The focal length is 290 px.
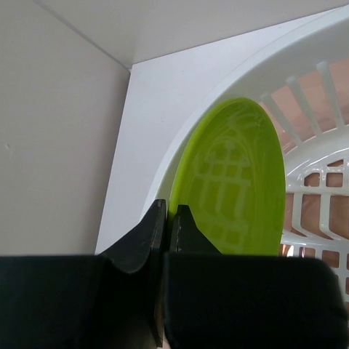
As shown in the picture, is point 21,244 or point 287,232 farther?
point 21,244

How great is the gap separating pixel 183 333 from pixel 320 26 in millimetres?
204

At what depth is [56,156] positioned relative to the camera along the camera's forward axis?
0.456 meters

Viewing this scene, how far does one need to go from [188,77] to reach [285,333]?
1.495 feet

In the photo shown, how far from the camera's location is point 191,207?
166mm

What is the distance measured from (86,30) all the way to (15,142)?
216mm

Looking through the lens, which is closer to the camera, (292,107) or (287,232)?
(292,107)

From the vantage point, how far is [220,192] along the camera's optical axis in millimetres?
186

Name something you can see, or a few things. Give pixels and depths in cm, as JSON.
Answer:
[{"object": "lime green plate", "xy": [231, 181], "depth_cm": 19.3}]

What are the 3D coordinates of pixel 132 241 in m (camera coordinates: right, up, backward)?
(-0.013, -0.021, -0.092)

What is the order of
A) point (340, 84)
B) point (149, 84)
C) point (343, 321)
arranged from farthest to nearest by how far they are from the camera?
point (149, 84) > point (340, 84) > point (343, 321)

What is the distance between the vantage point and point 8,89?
39.8 cm

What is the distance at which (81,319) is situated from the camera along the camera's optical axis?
0.036 meters

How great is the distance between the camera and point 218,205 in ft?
0.610

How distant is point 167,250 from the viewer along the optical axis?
0.109m

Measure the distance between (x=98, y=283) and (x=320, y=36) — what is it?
20.1 cm

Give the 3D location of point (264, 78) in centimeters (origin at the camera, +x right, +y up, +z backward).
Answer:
(6.4, 6.9, -20.3)

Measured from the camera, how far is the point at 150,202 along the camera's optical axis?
0.738ft
